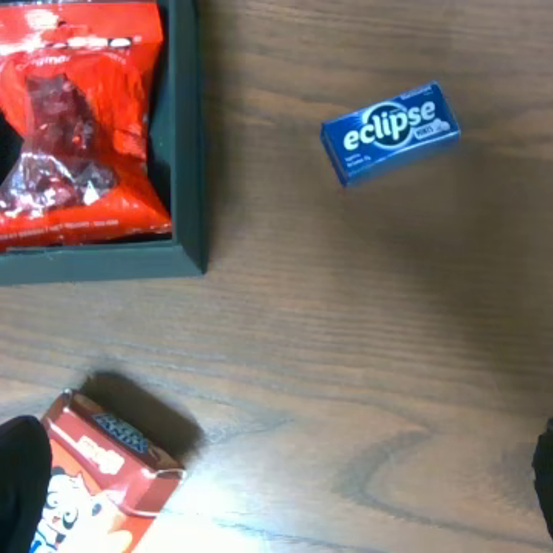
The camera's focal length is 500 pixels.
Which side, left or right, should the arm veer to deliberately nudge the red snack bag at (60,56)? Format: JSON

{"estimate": "left"}

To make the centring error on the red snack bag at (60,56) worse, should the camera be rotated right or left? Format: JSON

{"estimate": "right"}

